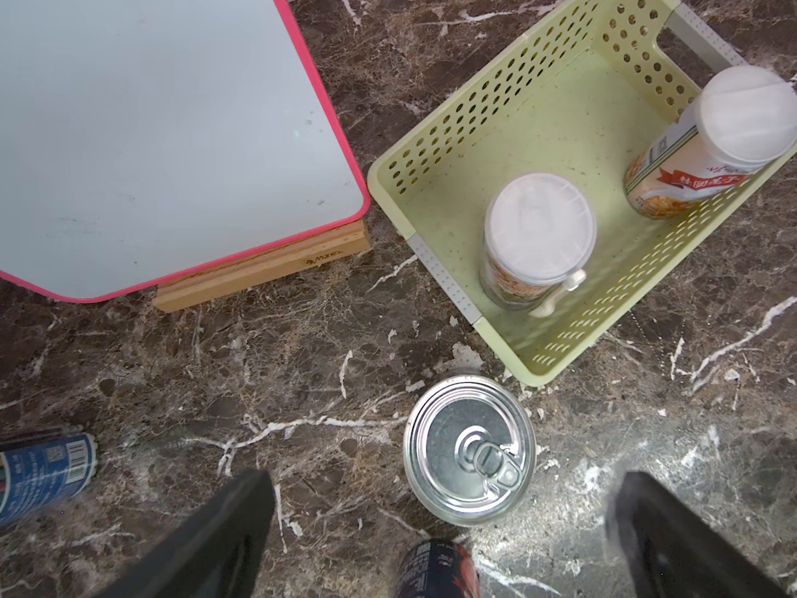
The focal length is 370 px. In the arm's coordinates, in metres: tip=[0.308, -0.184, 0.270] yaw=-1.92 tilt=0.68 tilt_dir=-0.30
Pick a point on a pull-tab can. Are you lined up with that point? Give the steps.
Pull-tab can: pixel (468, 457)
Where the gripper would land if lowered straight down: (451, 414)
Gap right in the image: about 0.010 m
Gap up in the image: about -0.025 m
Image right, in the arm's axes = (cos(yaw), sin(yaw)) = (cos(-1.92), sin(-1.92)) = (-0.342, -0.940)
Image up, in the arm's axes = (-sin(yaw), cos(yaw)) = (0.940, -0.342)
Move = gap right * image right + gap up * image up = 0.010 * (-0.342, -0.940) + (-0.025) * (0.940, -0.342) = (-0.027, -0.001) m
New position = tip + move = (0.308, -0.184) + (-0.027, -0.001) = (0.281, -0.185) m
Length of the move = sqrt((-0.027)^2 + (-0.001)^2) = 0.027 m
Lined up (within 0.02 m)? 0.027 >= 0.02, so no
